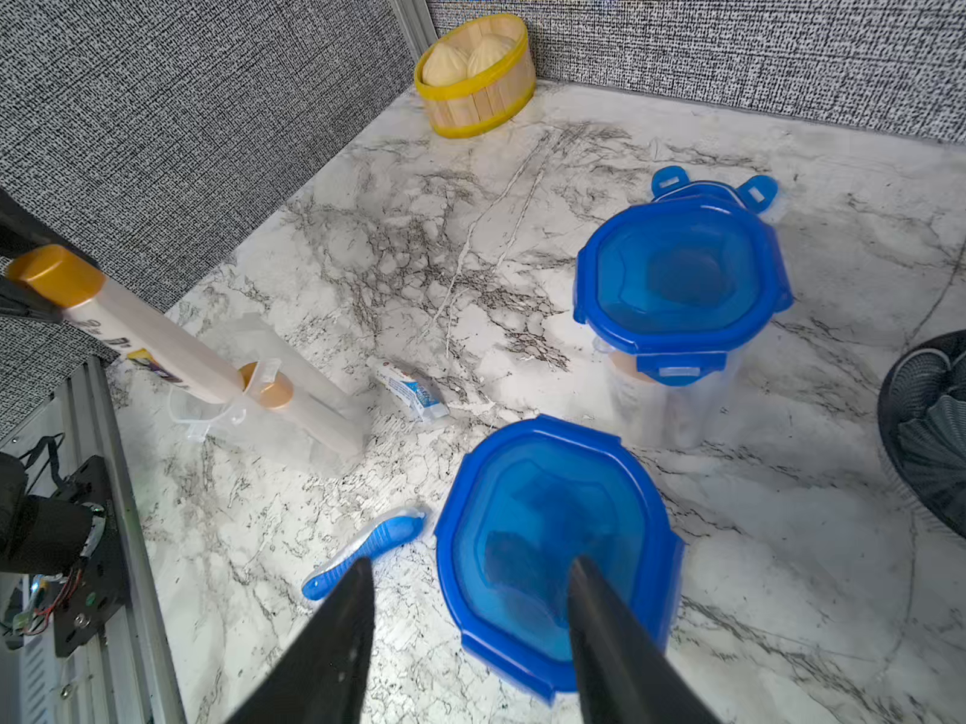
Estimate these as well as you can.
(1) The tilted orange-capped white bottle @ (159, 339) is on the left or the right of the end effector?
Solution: Left, no doubt.
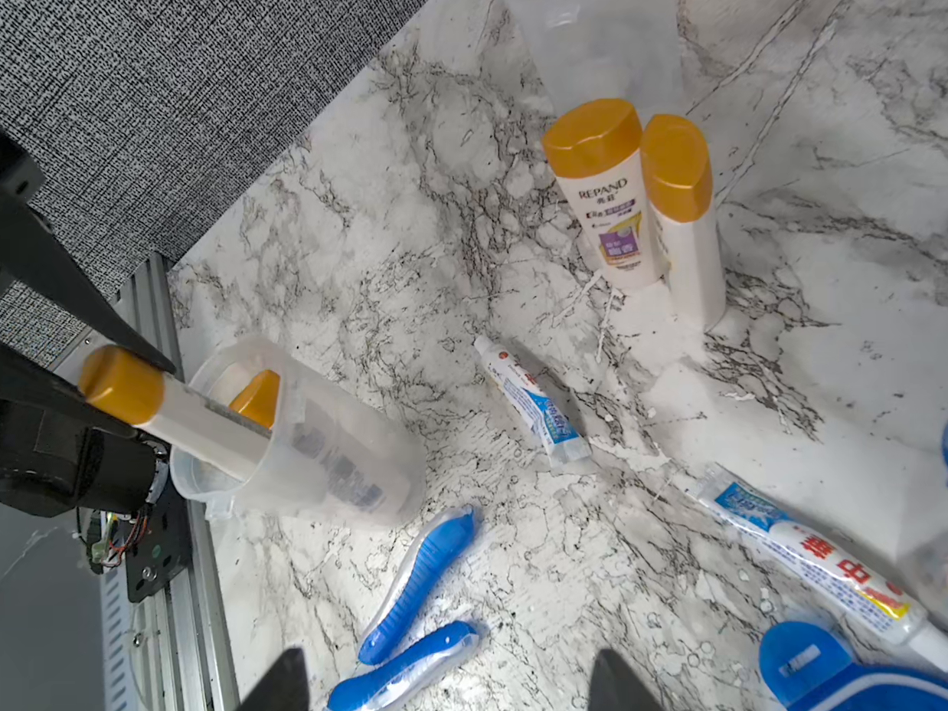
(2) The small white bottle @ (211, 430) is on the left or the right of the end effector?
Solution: Left, no doubt.
